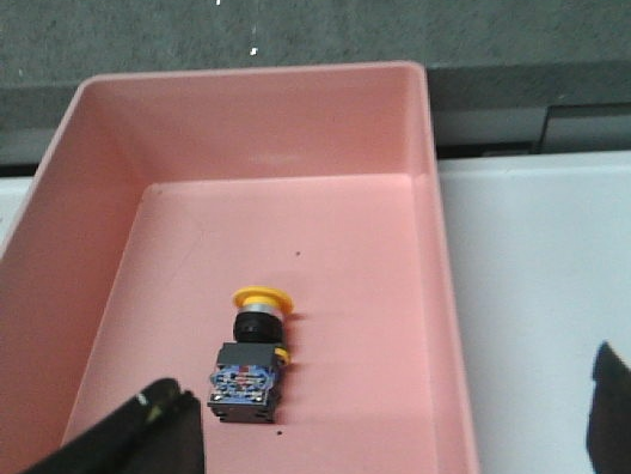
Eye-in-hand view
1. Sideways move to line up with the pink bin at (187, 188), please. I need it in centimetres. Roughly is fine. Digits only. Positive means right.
-16
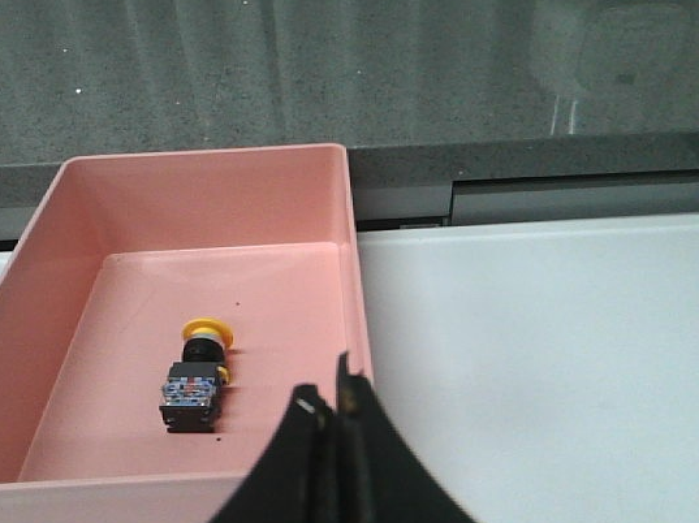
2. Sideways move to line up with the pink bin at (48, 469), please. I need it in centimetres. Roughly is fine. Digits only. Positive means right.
-18
